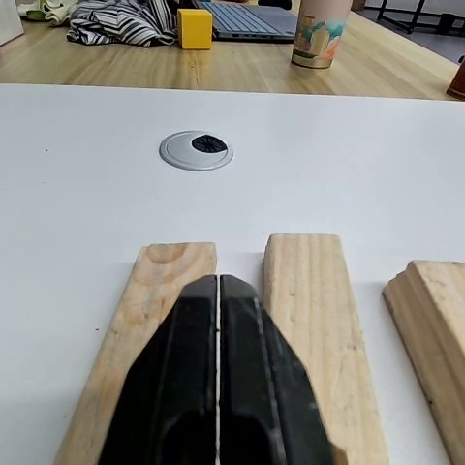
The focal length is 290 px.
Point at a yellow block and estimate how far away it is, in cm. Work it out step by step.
Pixel: (194, 27)
Edges: (177, 29), (211, 29)
Apparent size = 211 - 177 = 34 px
Actual size: about 5.4 cm
Depth = focal length * actual size / apparent size = 290 * 5.4 / 34 = 46.1 cm
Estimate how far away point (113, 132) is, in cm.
26.2
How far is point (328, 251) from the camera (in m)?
0.152
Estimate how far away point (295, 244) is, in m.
0.154
